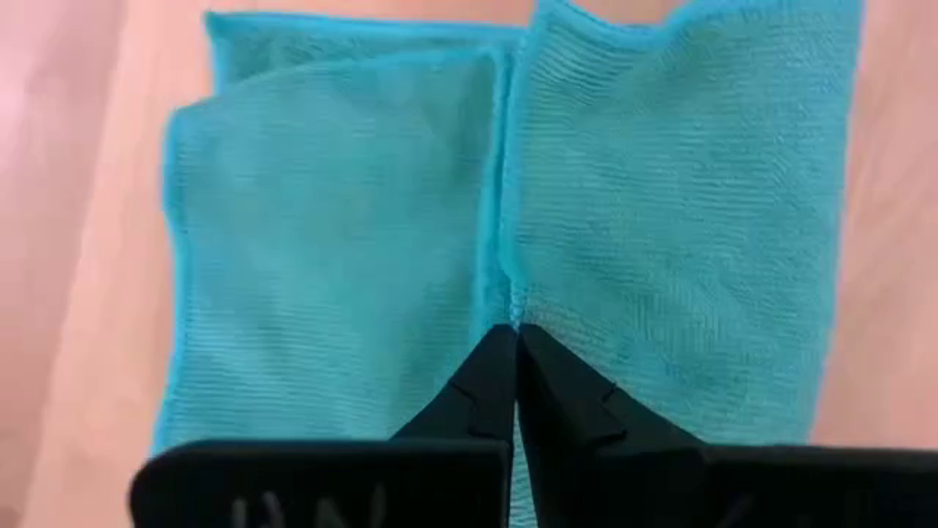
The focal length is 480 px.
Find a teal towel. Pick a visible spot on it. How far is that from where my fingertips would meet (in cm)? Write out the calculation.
Where the fingertips would meet: pixel (517, 351), depth ≈ 11.0 cm
Teal towel: pixel (567, 175), depth ≈ 13.2 cm
Ahead = object depth - fingertip depth = 13.2 - 11.0 = 2.2 cm
Right of the fingertips ≈ 1.6 cm
Down from the fingertips ≈ -4.5 cm
Distance = √(ahead² + right² + down²) = √(2.2² + 1.6² + (-4.5)²) = 5.3 cm
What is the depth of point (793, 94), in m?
0.122
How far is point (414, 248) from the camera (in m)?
0.145
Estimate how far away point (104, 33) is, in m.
0.163
